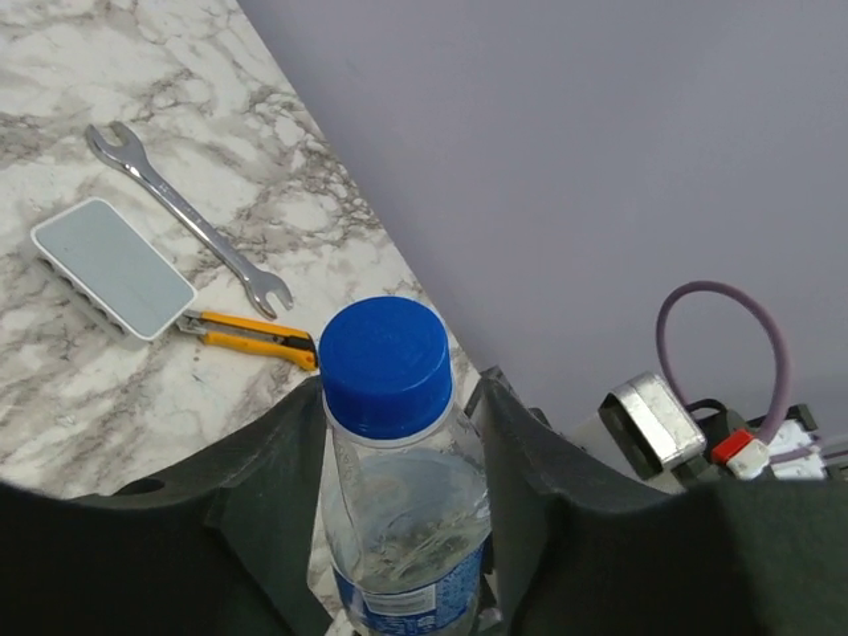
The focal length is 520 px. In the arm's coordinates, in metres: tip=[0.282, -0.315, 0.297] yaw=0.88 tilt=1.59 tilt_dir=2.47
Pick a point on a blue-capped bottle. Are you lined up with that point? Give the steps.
Blue-capped bottle: pixel (404, 500)
Where the gripper would land if it went straight down: (34, 577)
Error right in the picture ≈ 0.022 m
Error up in the picture ≈ -0.020 m, after correcting for the viewing angle (in raw pixels, the point is above the landing spot)
Picture right, in the arm's axes = (cos(yaw), sin(yaw)) = (cos(0.88), sin(0.88)) = (0.637, 0.771)
Picture up, in the arm's axes = (-sin(yaw), cos(yaw)) = (-0.771, 0.637)
Move = error right × picture right + error up × picture up = 0.022 × (0.637, 0.771) + (-0.020) × (-0.771, 0.637) = (0.029, 0.004) m
New position = tip + move = (0.282, -0.315) + (0.029, 0.004) = (0.311, -0.311) m
Distance to move = √(0.029² + 0.004²) = 0.029 m
Lined up (within 0.02 m)? 0.029 ≥ 0.02, so no
